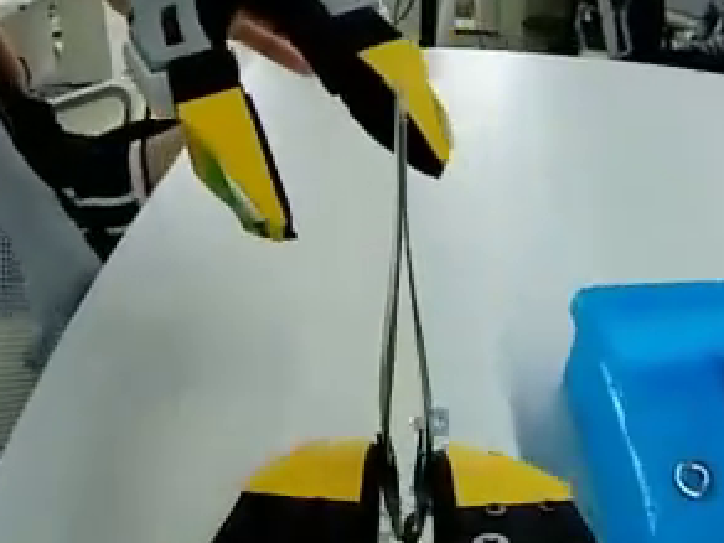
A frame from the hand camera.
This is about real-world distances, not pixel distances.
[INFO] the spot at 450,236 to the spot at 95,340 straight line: 0.233 meters
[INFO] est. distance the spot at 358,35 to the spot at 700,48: 2.101 meters
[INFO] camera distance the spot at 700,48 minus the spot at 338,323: 1.317 meters
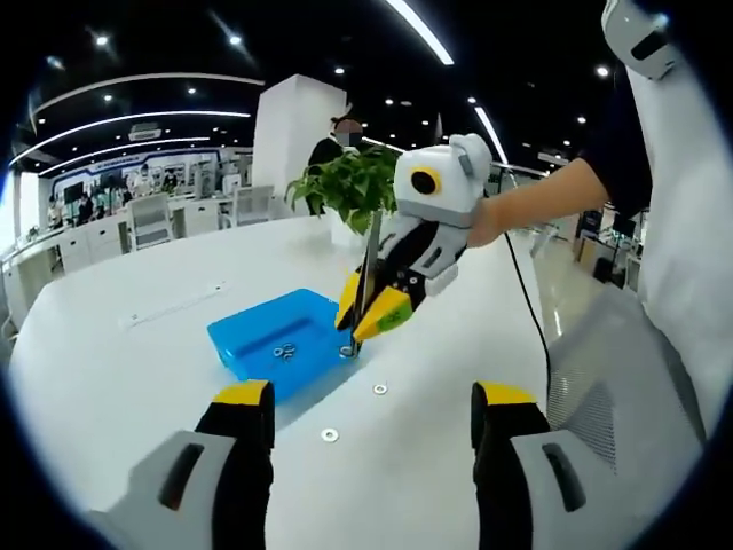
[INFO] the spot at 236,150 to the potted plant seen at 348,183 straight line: 6.003 meters
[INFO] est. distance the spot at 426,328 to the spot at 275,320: 0.237 meters
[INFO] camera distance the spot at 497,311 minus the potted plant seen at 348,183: -0.189 meters
